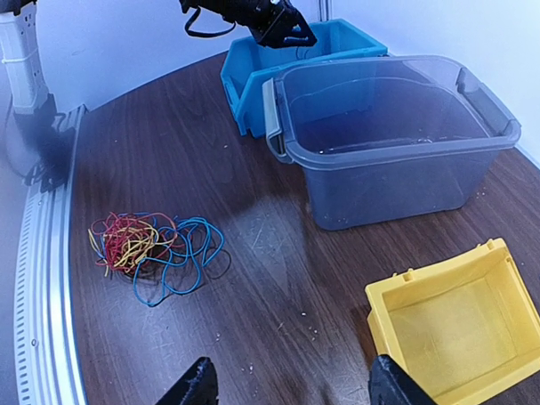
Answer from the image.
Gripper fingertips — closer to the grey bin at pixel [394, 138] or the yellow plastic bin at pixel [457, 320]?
The yellow plastic bin sits closer.
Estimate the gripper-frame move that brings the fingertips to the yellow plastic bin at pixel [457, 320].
Shift 17.0 cm right, 12.0 cm down and 13.3 cm forward.
